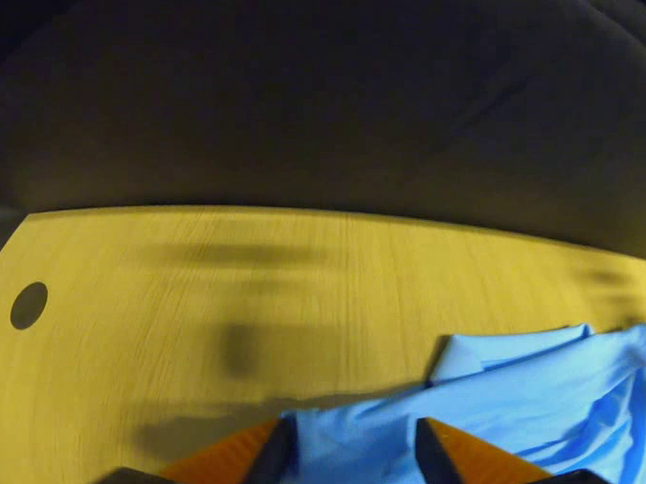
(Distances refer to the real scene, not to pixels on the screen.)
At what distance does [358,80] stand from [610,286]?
0.358 metres

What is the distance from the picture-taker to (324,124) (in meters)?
0.165

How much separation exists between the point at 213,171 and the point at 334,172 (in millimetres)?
84

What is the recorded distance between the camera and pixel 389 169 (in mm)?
201

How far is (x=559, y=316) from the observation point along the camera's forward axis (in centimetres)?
20.6

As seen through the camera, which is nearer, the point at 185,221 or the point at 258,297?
the point at 258,297

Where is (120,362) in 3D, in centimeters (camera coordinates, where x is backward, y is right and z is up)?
(-16.1, -14.2, -8.2)

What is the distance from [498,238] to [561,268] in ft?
0.269

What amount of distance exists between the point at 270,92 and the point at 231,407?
19.5 cm

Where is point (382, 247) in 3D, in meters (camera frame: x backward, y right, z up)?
(-0.253, 0.049, -0.004)

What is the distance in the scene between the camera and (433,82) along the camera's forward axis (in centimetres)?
12.9

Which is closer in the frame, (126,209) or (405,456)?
(405,456)

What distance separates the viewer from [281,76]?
0.429 feet

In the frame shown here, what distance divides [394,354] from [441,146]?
152mm

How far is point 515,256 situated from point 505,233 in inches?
1.41

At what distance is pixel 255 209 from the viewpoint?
276mm

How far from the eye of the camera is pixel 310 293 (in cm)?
21.4

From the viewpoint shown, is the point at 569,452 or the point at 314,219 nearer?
the point at 569,452

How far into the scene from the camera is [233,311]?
0.199 metres

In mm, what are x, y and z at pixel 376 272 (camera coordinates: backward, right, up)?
(-232, 40, -26)

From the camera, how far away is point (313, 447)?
0.129m
